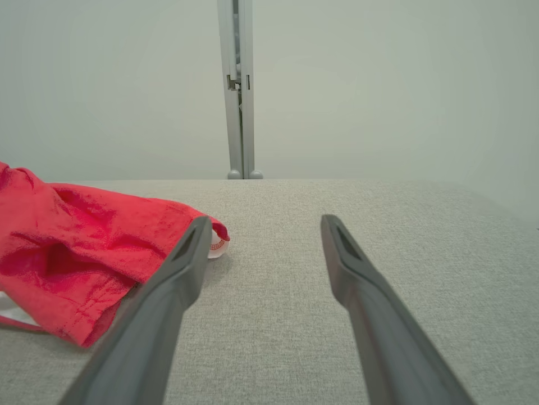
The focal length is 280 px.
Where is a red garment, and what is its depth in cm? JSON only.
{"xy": [35, 249], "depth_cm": 21.4}
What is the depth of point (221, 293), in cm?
25.2
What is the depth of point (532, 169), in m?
0.756
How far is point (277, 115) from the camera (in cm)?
74.5
